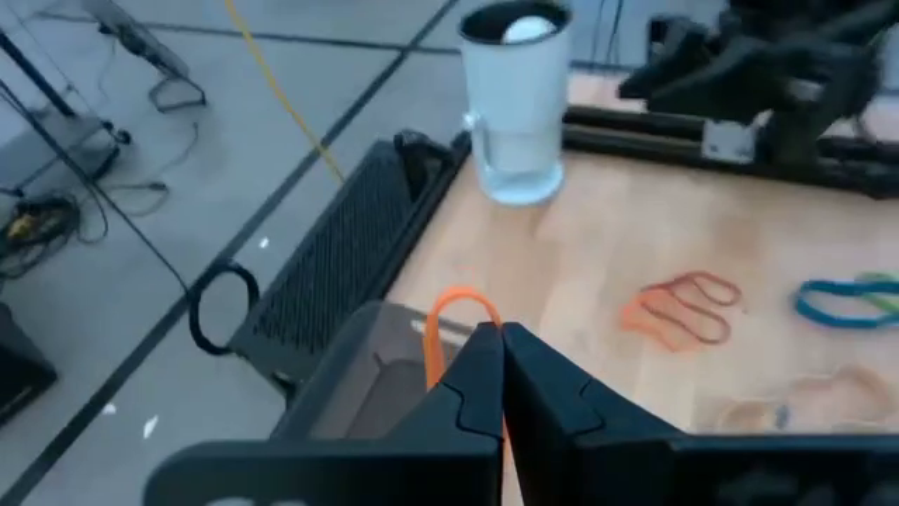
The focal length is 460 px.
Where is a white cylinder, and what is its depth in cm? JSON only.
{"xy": [516, 69], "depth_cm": 40.2}
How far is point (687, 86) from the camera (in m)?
0.322
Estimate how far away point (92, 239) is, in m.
1.898
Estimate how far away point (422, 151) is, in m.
0.576
